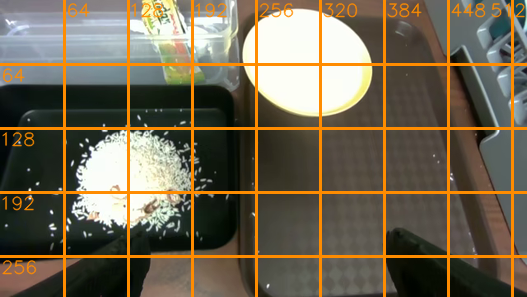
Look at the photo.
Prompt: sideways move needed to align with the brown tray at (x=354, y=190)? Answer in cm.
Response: Right: 11 cm.

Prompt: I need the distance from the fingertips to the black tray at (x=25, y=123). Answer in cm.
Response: Approx. 37 cm.

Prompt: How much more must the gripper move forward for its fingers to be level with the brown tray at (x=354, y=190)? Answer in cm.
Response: Approx. 21 cm.

